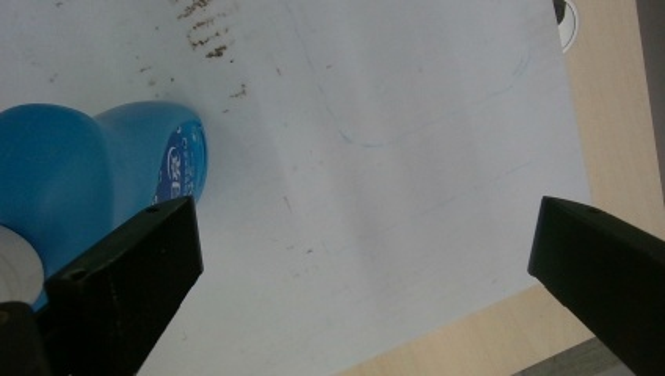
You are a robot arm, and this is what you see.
Question: The spot at (461, 227) and the bottle near (94, 168): which of them is farther from the lens?
Answer: I'd go with the spot at (461, 227).

Question: When you look at this picture and think about how far things are from the camera, which would you say is nearer, the spot at (221, 209) or the spot at (587, 267)?
Answer: The nearer one is the spot at (587, 267).

Question: More than 600 mm between the camera and the spot at (289, 90)? Return a boolean.
Answer: false

Question: Estimate how far the bottle near (94, 168) lies from the spot at (221, 209) in the physical scene.
Answer: It's about 166 mm.

Question: From the camera's viewpoint, is the spot at (372, 328) closer in than the spot at (560, 284)? Return a boolean.
Answer: false

Question: In this picture, how far from the camera is the spot at (214, 318)?
Answer: I'd say 307 mm.

Question: Length of the straight line joining the spot at (461, 227) and the spot at (289, 90)?
Answer: 196 mm or so.

